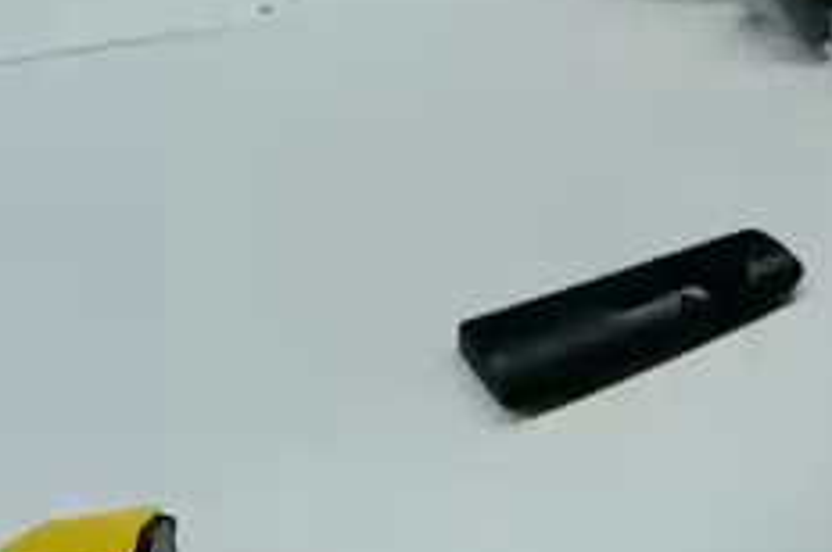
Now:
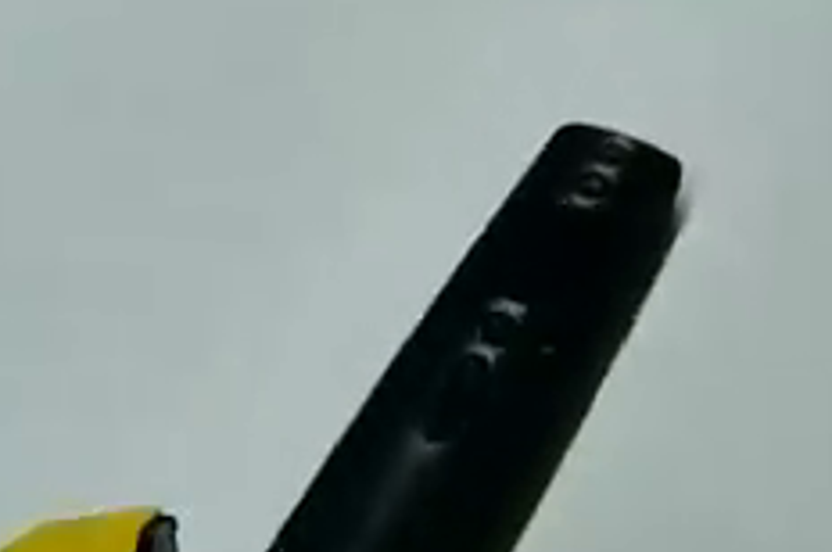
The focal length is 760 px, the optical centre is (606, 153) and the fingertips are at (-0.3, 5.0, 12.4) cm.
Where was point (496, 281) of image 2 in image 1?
[687, 277]
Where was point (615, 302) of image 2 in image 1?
[721, 319]
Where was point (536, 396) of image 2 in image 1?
[650, 335]
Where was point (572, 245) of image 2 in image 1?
[734, 282]
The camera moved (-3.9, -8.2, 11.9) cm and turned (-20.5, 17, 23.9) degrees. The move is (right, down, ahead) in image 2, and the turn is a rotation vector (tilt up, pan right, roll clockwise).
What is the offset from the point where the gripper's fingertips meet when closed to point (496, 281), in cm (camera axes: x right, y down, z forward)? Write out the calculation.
Match in image 1: (687, 277)
Lens distortion: small
With the camera's turn undone = (687, 277) rotated by (20.5, -17, -23.9) degrees = (450, 11)
Shift in y = 11 - 281 = -270 px
Pixels from centre = 11 - 153 = -142 px
Depth = (focal length · move down - pixels from centre · move ahead) / shift = (760 · (-8.2) - (-142) · 11.9) / (-270) = (-6232 - (-1689.8)) / (-270) = -4542.2 / (-270) = 16.8 cm
Right of the camera = (x - centre x) · depth / focal length = (496 - 606) · 16.8 / 760 = -2.4 cm
Down from the camera = (y - centre y) · depth / focal length = (281 - 153) · 16.8 / 760 = 2.8 cm
Offset = (right, down, depth) - fingertips = (-2.4, 2.8, 16.8) - (-0.3, 5.0, 12.4) = (-2.1, -2.2, 4.4) cm
Between the fingers? no
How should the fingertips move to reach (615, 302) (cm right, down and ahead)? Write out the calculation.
Match in image 1: (721, 319)
Lens distortion: small
With the camera's turn undone = (721, 319) rotated by (20.5, -17, -23.9) degrees = (498, 36)
Shift in y = 36 - 302 = -266 px
Pixels from centre = 36 - 153 = -117 px
Depth = (focal length · move down - pixels from centre · move ahead) / shift = (760 · (-8.2) - (-117) · 11.9) / (-266) = (-6232 - (-1392.3)) / (-266) = -4839.7 / (-266) = 18.2 cm
Right of the camera = (x - centre x) · depth / focal length = (615 - 606) · 18.2 / 760 = 0.2 cm
Down from the camera = (y - centre y) · depth / focal length = (302 - 153) · 18.2 / 760 = 3.6 cm
Offset = (right, down, depth) - fingertips = (0.2, 3.6, 18.2) - (-0.3, 5.0, 12.4) = (0.5, -1.4, 5.8) cm
Between the fingers? no
